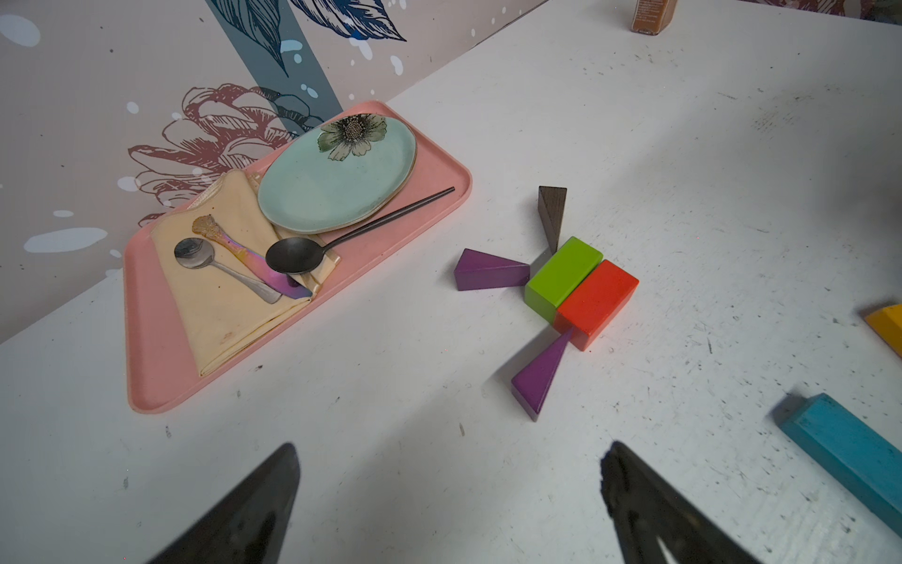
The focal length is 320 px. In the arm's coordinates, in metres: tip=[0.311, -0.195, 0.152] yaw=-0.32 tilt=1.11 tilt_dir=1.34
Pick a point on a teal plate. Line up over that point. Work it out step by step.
Teal plate: at (343, 169)
Spot straight below the gripper: (486, 492)
Offset right in the picture ≈ -0.157 m
Offset up in the picture ≈ 0.326 m
Picture right, in the arm's axes = (cos(yaw), sin(yaw)) = (cos(-0.32), sin(-0.32)) = (0.949, -0.315)
Picture up, in the arm's axes = (-sin(yaw), cos(yaw)) = (0.315, 0.949)
Move = offset right × picture right + offset up × picture up = -0.157 × (0.949, -0.315) + 0.326 × (0.315, 0.949) = (-0.046, 0.359) m
Target = tip + move = (0.311, -0.195) + (-0.046, 0.359) = (0.265, 0.164) m
Length of the move = √((-0.046)² + 0.359²) = 0.362 m
Lined up already (within 0.02 m)? 0.362 ≥ 0.02, so no
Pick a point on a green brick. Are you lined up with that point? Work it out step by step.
Green brick: at (574, 261)
Spot straight below the gripper: (486, 492)
Offset right in the picture ≈ 0.083 m
Offset up in the picture ≈ 0.142 m
Picture right, in the arm's axes = (cos(yaw), sin(yaw)) = (cos(-0.32), sin(-0.32)) = (0.949, -0.315)
Picture up, in the arm's axes = (-sin(yaw), cos(yaw)) = (0.315, 0.949)
Move = offset right × picture right + offset up × picture up = 0.083 × (0.949, -0.315) + 0.142 × (0.315, 0.949) = (0.123, 0.109) m
Target = tip + move = (0.311, -0.195) + (0.123, 0.109) = (0.434, -0.086) m
Length of the move = √(0.123² + 0.109²) = 0.164 m
Lined up (within 0.02 m)? 0.164 ≥ 0.02, so no
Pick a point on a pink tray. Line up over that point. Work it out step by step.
Pink tray: at (161, 371)
Spot straight below the gripper: (486, 492)
Offset right in the picture ≈ -0.300 m
Offset up in the picture ≈ 0.094 m
Picture right, in the arm's axes = (cos(yaw), sin(yaw)) = (cos(-0.32), sin(-0.32)) = (0.949, -0.315)
Picture up, in the arm's axes = (-sin(yaw), cos(yaw)) = (0.315, 0.949)
Move = offset right × picture right + offset up × picture up = -0.300 × (0.949, -0.315) + 0.094 × (0.315, 0.949) = (-0.255, 0.184) m
Target = tip + move = (0.311, -0.195) + (-0.255, 0.184) = (0.056, -0.011) m
Length of the move = √((-0.255)² + 0.184²) = 0.314 m
Lined up already (within 0.02 m)? 0.314 ≥ 0.02, so no
